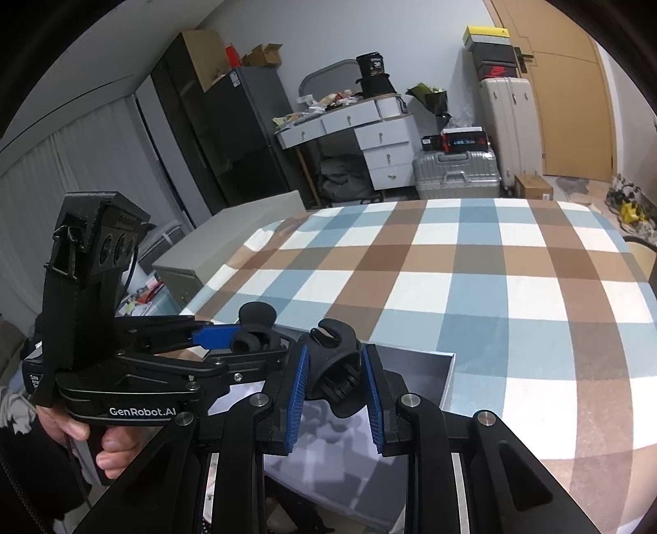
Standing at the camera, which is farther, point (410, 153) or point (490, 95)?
point (410, 153)

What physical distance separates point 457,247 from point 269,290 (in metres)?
0.269

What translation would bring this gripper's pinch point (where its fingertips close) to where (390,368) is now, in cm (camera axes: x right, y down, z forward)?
(3.5, 1.8, 2.9)

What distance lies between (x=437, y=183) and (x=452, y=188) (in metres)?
0.084

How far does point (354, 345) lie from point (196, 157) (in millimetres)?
2895

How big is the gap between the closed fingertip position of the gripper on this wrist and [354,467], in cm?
8.9

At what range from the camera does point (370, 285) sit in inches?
11.73

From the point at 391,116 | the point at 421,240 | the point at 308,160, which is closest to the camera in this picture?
the point at 421,240

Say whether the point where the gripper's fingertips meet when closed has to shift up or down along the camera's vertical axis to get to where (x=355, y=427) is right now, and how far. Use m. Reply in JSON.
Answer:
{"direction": "down", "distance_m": 0.068}

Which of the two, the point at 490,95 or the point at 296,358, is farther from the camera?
the point at 490,95

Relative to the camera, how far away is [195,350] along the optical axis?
308 mm

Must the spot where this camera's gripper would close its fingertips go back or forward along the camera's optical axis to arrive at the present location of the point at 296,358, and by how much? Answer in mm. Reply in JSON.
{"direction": "back", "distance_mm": 24}

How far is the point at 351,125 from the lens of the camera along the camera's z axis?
1.385m

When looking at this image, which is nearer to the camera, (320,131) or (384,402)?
(384,402)

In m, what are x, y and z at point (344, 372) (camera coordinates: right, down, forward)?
(0.004, 0.044, 0.122)

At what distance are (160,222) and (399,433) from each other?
11.748ft

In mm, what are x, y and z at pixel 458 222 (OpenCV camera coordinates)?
(188, -97, 348)

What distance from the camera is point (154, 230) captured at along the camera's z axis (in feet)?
5.644

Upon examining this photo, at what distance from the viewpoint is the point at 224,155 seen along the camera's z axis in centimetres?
200.5

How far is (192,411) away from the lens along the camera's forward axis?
8.7 centimetres

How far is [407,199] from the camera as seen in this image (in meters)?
1.617

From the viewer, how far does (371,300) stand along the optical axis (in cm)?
27.8

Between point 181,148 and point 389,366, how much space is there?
3.096 meters

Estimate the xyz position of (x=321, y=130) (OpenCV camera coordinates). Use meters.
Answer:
(-0.099, -1.056, 1.497)

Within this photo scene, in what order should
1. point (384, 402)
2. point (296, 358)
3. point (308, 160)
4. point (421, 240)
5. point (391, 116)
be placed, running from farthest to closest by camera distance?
point (308, 160) > point (391, 116) > point (421, 240) > point (296, 358) > point (384, 402)

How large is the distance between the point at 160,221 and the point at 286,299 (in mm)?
3333

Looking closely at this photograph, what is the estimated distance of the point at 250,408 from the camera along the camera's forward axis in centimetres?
7.2
